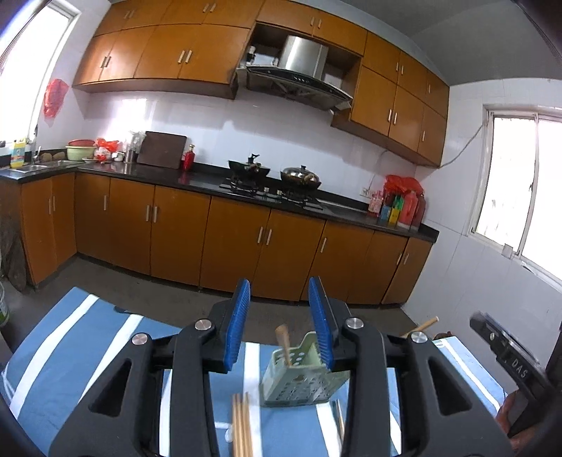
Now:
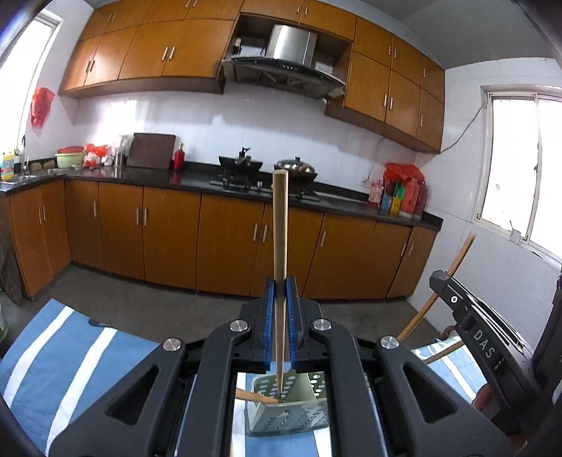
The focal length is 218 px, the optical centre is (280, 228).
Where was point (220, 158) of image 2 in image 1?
[230, 162]
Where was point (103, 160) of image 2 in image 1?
[113, 155]
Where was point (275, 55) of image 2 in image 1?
[287, 66]
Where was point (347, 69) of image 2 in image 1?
[355, 83]
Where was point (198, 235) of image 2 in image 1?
[206, 234]
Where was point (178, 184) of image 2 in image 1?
[187, 185]
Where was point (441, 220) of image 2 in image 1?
[437, 232]
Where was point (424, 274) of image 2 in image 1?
[418, 283]
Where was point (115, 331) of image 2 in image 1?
[141, 317]
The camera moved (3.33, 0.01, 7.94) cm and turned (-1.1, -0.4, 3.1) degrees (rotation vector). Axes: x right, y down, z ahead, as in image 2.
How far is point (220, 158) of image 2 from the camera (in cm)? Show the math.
In image 1: (230, 162)
Lens distortion: small
Without the rotation = (230, 162) rotated by (1.1, 0.4, -3.1) degrees = (228, 160)
Shift in x = 228 − 220 = 8 px, too small to triangulate
Depth ≈ 137.4 cm
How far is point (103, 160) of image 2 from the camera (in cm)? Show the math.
In image 1: (113, 155)
Lens distortion: too large to triangulate
Depth ≈ 135.3 cm
